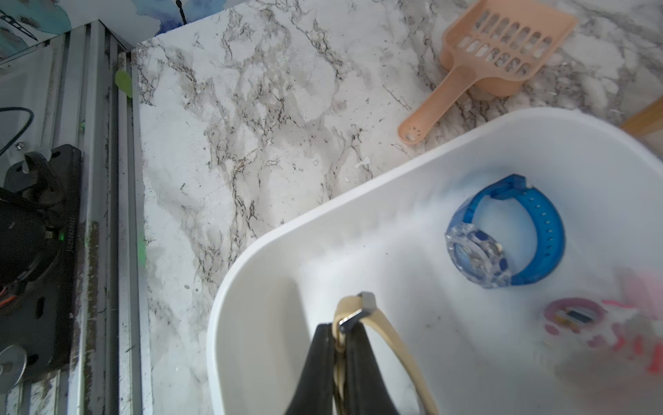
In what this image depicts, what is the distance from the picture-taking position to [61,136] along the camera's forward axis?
9.70 inches

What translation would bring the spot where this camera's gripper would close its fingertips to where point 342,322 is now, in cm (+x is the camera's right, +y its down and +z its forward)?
(0.4, -0.8, -0.4)

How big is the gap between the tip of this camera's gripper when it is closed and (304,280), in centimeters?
8.1

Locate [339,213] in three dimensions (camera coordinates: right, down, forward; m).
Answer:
(0.004, 0.004, 0.135)

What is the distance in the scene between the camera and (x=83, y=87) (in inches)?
10.68

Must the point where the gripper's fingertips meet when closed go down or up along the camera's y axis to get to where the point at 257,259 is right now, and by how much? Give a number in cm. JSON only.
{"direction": "up", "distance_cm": 2.4}

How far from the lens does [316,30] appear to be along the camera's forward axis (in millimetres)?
268

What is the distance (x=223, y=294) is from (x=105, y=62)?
36.0 cm

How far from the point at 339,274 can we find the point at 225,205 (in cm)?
11.7

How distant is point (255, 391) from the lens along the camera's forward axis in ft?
0.40

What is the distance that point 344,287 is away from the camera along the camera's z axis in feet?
0.56

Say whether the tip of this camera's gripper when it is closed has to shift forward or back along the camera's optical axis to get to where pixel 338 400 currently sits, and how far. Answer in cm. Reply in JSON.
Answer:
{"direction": "back", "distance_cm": 2.3}

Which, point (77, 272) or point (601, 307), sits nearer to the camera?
point (601, 307)

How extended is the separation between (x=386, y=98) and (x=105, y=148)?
0.30 m

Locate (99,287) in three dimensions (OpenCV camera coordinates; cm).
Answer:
(-19.9, 6.5, 19.8)

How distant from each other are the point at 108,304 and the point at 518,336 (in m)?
0.31

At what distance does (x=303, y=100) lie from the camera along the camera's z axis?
237 millimetres

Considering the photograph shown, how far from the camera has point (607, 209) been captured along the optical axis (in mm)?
134

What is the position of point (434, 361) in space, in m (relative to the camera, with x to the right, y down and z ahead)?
(0.066, 0.094, 0.150)

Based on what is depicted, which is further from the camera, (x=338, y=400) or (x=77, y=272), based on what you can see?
(x=77, y=272)

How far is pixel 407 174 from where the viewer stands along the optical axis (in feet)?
0.43

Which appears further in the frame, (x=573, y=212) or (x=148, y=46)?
(x=148, y=46)

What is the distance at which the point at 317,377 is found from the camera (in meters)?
0.07

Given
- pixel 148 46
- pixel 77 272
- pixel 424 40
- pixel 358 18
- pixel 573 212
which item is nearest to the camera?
pixel 573 212

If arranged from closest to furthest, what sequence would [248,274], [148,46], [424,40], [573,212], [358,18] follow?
1. [248,274]
2. [573,212]
3. [424,40]
4. [358,18]
5. [148,46]

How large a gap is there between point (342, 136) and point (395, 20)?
0.498 ft

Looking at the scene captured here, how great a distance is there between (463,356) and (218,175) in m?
0.23
